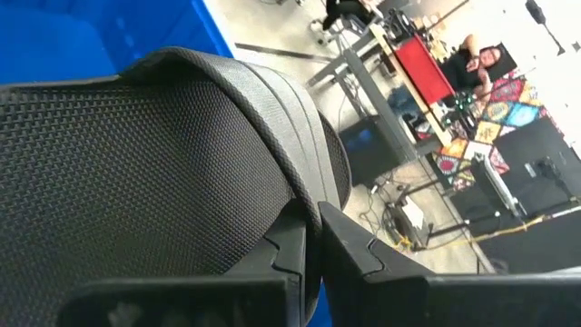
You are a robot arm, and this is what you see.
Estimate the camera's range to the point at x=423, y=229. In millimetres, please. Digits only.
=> 3013
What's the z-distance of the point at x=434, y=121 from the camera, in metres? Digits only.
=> 2.412
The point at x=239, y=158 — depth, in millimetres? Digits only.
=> 149
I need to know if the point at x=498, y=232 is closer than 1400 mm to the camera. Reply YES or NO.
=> NO.
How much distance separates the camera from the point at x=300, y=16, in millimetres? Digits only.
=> 3651
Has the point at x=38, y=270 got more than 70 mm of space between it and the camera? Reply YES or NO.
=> YES.
